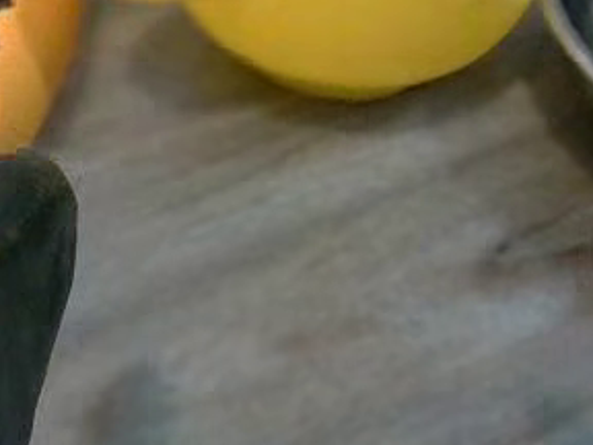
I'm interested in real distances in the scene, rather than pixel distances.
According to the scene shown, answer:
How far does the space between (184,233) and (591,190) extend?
101 mm

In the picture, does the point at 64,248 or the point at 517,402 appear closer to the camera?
the point at 64,248

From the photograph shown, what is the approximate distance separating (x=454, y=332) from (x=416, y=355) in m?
0.010

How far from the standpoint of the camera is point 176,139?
20.8cm

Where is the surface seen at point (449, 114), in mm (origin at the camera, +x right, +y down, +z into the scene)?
(41, -29, 223)

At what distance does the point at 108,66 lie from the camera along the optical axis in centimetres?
22.6

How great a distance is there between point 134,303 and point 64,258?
0.077 metres

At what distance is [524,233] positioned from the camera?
0.195 m

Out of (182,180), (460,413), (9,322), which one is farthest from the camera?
(182,180)

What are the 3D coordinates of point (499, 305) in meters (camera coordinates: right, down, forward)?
(0.043, 0.018, 0.180)

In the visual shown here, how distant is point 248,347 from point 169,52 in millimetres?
100

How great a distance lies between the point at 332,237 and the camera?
19.0 cm

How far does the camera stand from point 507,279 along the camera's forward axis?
186mm

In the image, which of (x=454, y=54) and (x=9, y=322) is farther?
(x=454, y=54)

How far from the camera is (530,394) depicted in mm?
166

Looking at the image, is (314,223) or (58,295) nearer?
(58,295)

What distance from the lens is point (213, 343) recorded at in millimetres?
168

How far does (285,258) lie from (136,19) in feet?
0.326

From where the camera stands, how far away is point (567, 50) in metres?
0.200

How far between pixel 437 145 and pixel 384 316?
5.8 cm

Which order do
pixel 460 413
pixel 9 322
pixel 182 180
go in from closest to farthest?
1. pixel 9 322
2. pixel 460 413
3. pixel 182 180

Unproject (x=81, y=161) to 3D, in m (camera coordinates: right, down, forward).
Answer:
(-0.052, -0.015, 0.200)

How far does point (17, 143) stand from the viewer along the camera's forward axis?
0.182 m
